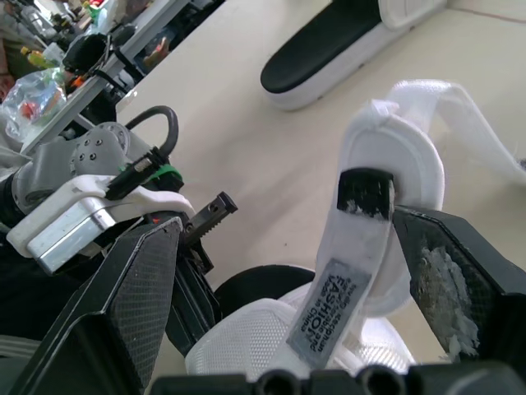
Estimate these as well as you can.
Based on the photo, the length of the grey label is estimated at 38 mm.
To fit around the grey label, the fingers should spread 16 mm.
The camera sees the grey label at a depth of 112 mm.
